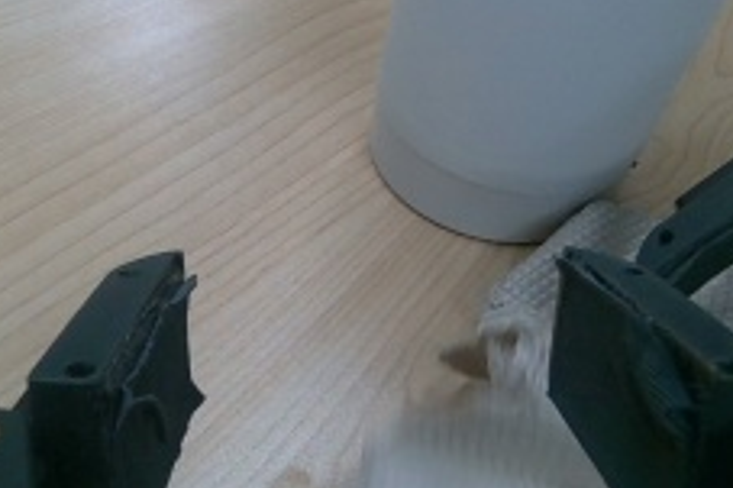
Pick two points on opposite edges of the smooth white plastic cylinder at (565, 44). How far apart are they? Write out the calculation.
True span: about 7.4 cm
Edge pixels: (391, 15), (684, 64)
Span in pixels = sqrt((684 - 391)^2 + (64 - 15)^2) = 297 px
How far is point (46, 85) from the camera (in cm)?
24.7
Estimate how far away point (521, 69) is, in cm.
16.8
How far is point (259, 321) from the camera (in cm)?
19.4
